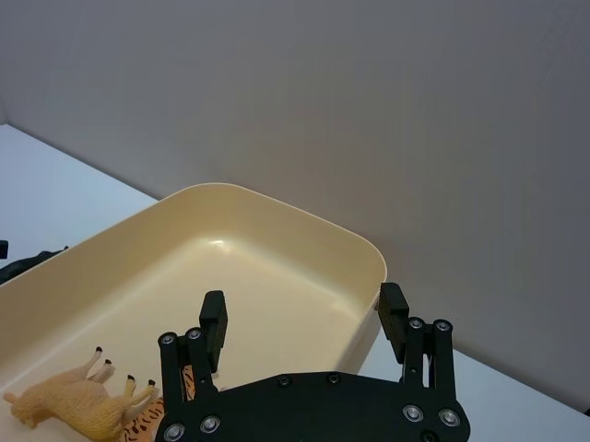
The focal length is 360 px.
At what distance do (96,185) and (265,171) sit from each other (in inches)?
12.18

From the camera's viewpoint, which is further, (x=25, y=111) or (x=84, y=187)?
(x=25, y=111)

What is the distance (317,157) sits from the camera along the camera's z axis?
33.5 cm

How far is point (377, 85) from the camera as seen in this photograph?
0.882 ft

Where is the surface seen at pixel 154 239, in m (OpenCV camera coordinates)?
(-0.149, 0.020, 0.387)

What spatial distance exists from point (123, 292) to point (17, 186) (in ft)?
1.014

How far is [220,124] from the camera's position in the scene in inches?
15.17

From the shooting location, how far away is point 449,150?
0.863 ft

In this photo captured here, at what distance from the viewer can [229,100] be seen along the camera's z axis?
0.361 m

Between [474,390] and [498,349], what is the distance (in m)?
0.044

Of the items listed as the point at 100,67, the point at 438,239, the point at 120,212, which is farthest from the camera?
the point at 120,212

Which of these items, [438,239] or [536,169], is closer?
[536,169]

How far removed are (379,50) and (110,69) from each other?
35.1 centimetres

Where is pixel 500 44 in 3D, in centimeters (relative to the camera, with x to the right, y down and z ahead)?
(12.3, -10.6, 21.4)

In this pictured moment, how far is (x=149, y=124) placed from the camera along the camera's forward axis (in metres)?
0.457

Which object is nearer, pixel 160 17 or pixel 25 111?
pixel 160 17

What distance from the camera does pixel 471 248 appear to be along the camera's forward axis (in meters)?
0.292

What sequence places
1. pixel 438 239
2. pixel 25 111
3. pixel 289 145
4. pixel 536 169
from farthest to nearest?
pixel 25 111
pixel 289 145
pixel 438 239
pixel 536 169

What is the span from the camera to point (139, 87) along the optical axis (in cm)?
43.1

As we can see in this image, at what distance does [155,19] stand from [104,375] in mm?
339

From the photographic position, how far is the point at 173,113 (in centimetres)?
41.9

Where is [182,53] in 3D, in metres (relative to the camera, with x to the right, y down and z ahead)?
(-0.112, -0.169, 0.364)

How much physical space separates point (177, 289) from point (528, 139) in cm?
34.0
